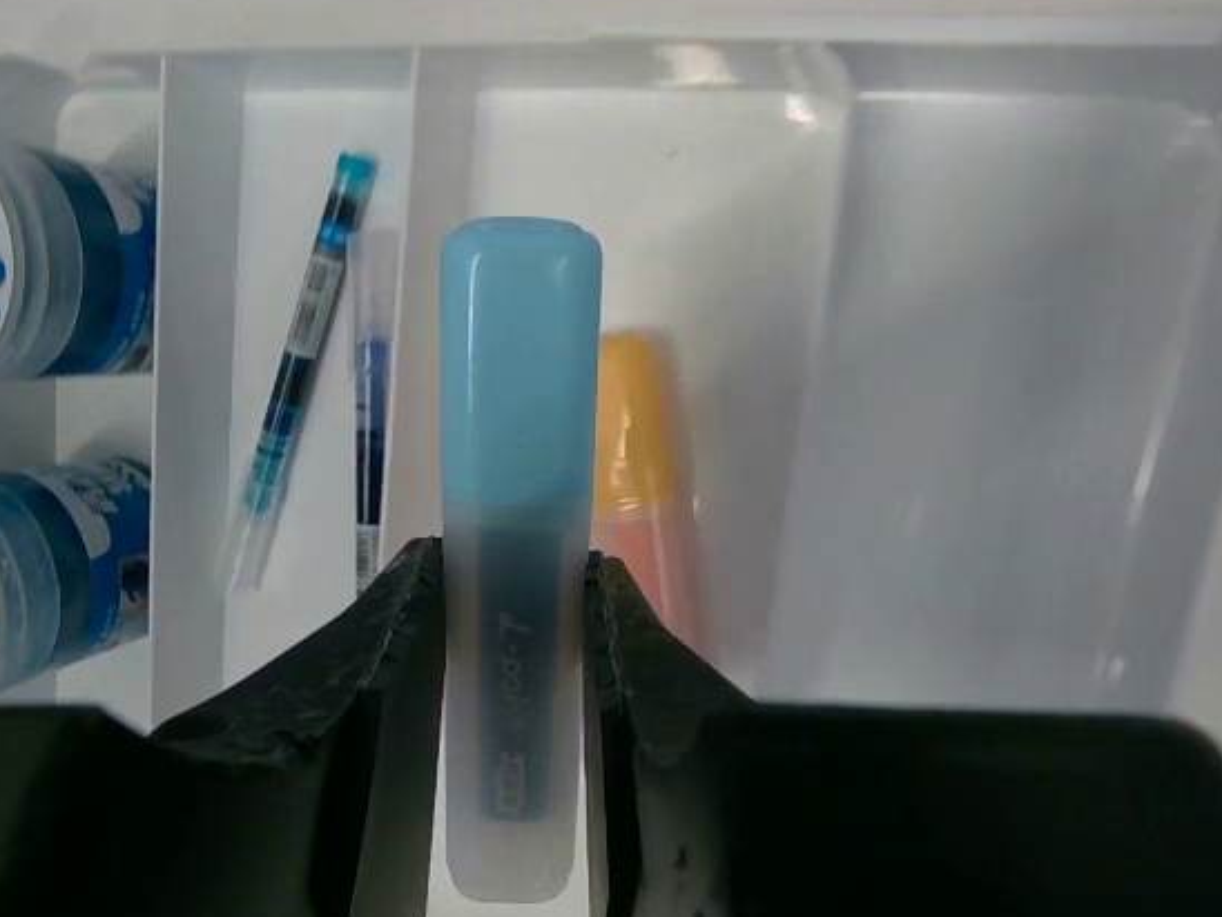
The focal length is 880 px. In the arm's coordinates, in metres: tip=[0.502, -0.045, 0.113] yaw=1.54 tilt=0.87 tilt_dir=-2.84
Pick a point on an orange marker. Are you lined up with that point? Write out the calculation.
Orange marker: at (645, 527)
Going straight down, the gripper lands at: (517, 572)
Offset right in the picture ~ 0.000 m
Offset up in the picture ~ -0.003 m
Picture right, in the arm's axes = (cos(yaw), sin(yaw)) = (cos(1.54), sin(1.54)) = (0.031, 1.000)
Picture up, in the arm's axes = (-sin(yaw), cos(yaw)) = (-1.000, 0.031)
Move = offset right * picture right + offset up * picture up = 0.000 * (0.031, 1.000) + (-0.003) * (-1.000, 0.031) = (0.003, 0.000) m
Target = tip + move = (0.502, -0.045) + (0.003, 0.000) = (0.505, -0.045) m
Length of the move = sqrt(0.003**2 + 0.000**2) = 0.003 m
Lined up (within 0.02 m)? 0.003 < 0.02, so yes
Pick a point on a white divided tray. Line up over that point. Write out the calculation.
White divided tray: at (951, 277)
Going straight down, the gripper lands at: (517, 572)
Offset right in the picture ~ 0.070 m
Offset up in the picture ~ 0.059 m
Picture right, in the arm's axes = (cos(yaw), sin(yaw)) = (cos(1.54), sin(1.54)) = (0.031, 1.000)
Picture up, in the arm's axes = (-sin(yaw), cos(yaw)) = (-1.000, 0.031)
Move = offset right * picture right + offset up * picture up = 0.070 * (0.031, 1.000) + 0.059 * (-1.000, 0.031) = (-0.057, 0.072) m
Target = tip + move = (0.502, -0.045) + (-0.057, 0.072) = (0.445, 0.027) m
Length of the move = sqrt((-0.057)**2 + 0.072**2) = 0.092 m
Lined up already (within 0.02 m)? 0.092 >= 0.02, so no
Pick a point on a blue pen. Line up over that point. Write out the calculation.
Blue pen: at (268, 476)
Going straight down, the gripper lands at: (517, 572)
Offset right in the picture ~ -0.122 m
Offset up in the picture ~ 0.005 m
Picture right, in the arm's axes = (cos(yaw), sin(yaw)) = (cos(1.54), sin(1.54)) = (0.031, 1.000)
Picture up, in the arm's axes = (-sin(yaw), cos(yaw)) = (-1.000, 0.031)
Move = offset right * picture right + offset up * picture up = -0.122 * (0.031, 1.000) + 0.005 * (-1.000, 0.031) = (-0.009, -0.122) m
Target = tip + move = (0.502, -0.045) + (-0.009, -0.122) = (0.493, -0.167) m
Length of the move = sqrt((-0.009)**2 + (-0.122)**2) = 0.122 m
Lined up already (within 0.02 m)? 0.122 >= 0.02, so no
